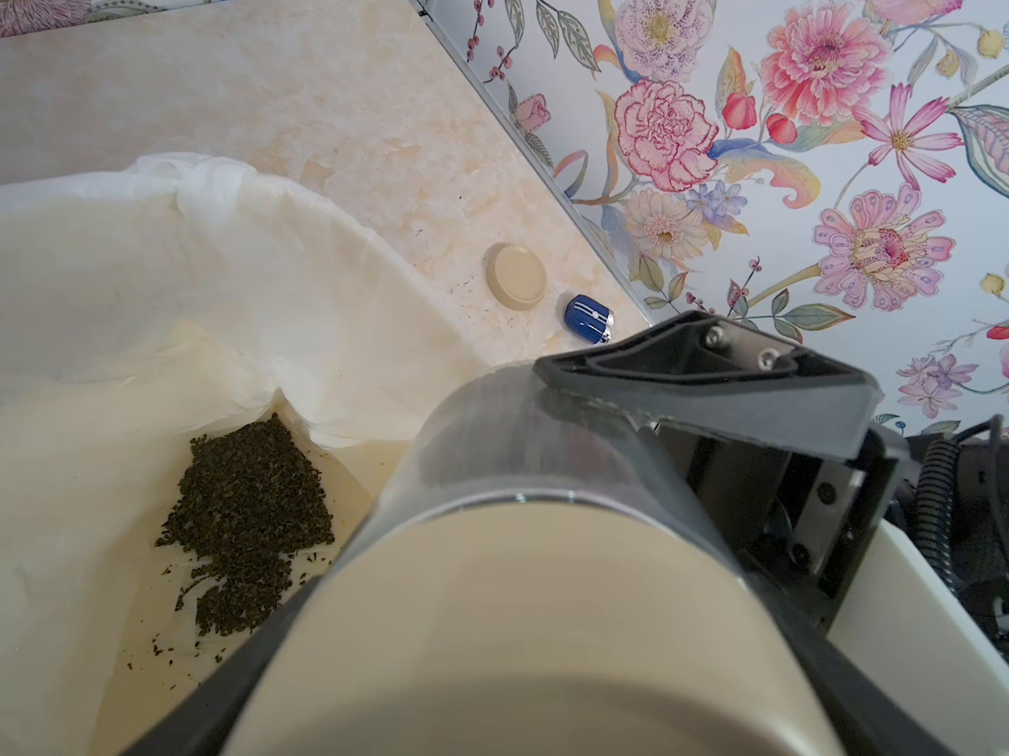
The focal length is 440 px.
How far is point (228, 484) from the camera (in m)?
0.365
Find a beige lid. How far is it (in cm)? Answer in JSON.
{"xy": [516, 273], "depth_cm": 59.4}
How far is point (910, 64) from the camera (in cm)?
43.5
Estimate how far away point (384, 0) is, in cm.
62.4
